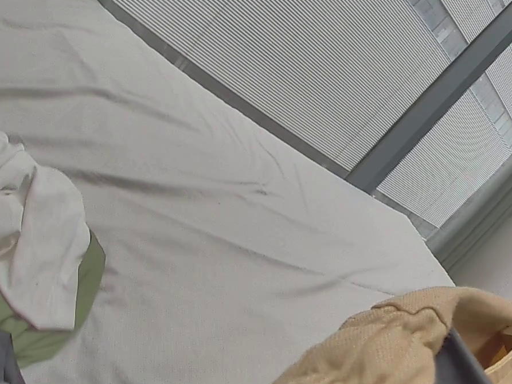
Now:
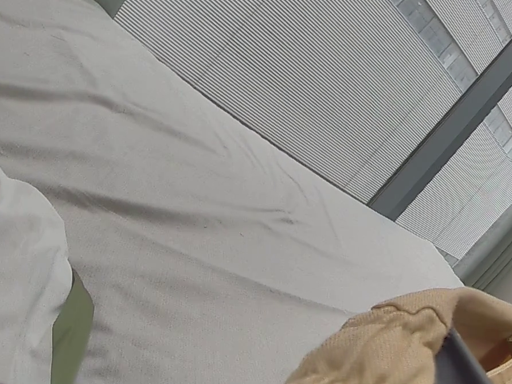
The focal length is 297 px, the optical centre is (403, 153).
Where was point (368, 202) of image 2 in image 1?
[351, 169]
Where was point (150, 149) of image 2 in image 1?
[143, 133]
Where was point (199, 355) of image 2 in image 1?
[181, 292]
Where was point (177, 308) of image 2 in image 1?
[166, 257]
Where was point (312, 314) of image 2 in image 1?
[274, 268]
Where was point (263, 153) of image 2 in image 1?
[244, 131]
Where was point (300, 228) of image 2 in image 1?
[272, 198]
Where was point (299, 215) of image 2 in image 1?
[272, 187]
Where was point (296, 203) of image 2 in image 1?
[270, 176]
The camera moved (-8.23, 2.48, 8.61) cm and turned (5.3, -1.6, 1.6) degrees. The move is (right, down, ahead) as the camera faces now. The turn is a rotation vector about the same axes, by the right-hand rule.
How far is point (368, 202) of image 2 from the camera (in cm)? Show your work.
In image 1: (351, 169)
Lens distortion: small
Corrected for the turn = (351, 169) rotated by (-5.3, 1.6, -1.6) degrees = (360, 198)
Disparity in x = 360 - 368 = -8 px, too small to triangulate
Estimated depth: about 146.4 cm
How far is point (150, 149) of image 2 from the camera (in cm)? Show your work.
In image 1: (143, 133)
Lens distortion: too large to triangulate
Estimated depth: about 39.3 cm
